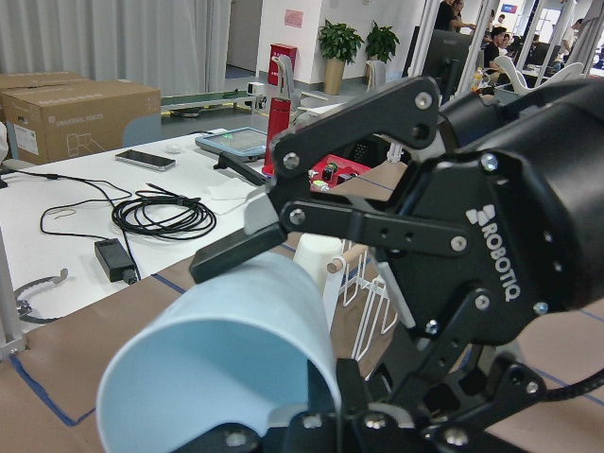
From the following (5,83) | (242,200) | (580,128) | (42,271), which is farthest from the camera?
(5,83)

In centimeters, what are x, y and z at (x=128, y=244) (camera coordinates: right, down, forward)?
(-36.5, 3.8, 92.2)

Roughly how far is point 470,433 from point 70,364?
0.55 metres

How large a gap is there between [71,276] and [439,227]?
807 mm

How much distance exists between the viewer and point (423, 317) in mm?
169

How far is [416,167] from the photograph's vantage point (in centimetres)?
16.0

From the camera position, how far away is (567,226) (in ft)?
0.45

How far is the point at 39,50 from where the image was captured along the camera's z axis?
316.5 cm

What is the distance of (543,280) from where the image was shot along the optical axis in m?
0.16

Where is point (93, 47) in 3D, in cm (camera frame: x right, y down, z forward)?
(-165.8, -141.9, 348.8)

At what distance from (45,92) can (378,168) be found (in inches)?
93.74

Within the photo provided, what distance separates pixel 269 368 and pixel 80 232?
880 millimetres

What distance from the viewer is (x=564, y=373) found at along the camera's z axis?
2.161ft

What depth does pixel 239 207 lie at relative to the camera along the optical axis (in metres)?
1.15

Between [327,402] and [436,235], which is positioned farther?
[436,235]

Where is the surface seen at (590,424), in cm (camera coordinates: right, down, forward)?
(38.5, 26.4, 57.9)

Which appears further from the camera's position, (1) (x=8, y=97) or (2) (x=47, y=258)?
(1) (x=8, y=97)

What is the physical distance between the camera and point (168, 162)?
51.82 inches

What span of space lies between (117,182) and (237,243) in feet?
3.69

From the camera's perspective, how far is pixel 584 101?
6.02 inches

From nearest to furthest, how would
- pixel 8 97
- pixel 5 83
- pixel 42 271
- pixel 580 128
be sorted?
pixel 580 128
pixel 42 271
pixel 8 97
pixel 5 83

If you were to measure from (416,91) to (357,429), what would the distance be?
10.5 cm

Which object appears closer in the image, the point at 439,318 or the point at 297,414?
the point at 297,414
